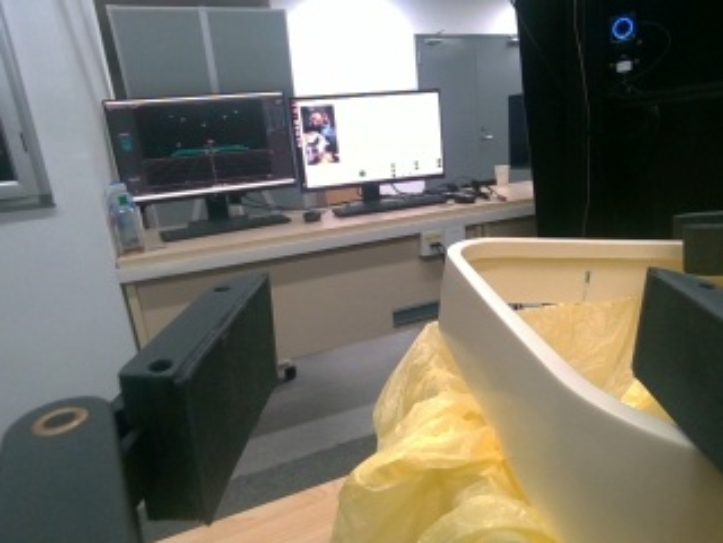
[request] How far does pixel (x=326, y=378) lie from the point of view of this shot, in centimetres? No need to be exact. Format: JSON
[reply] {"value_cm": 215}
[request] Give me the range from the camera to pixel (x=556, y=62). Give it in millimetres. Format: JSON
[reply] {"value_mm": 1367}
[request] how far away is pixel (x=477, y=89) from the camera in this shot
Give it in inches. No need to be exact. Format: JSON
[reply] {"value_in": 197}
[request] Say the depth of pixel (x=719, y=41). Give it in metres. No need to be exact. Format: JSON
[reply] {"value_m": 1.13}
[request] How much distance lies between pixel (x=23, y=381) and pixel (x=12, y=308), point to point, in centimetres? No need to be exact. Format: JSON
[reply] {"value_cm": 20}
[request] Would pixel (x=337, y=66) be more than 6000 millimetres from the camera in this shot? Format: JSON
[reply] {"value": false}
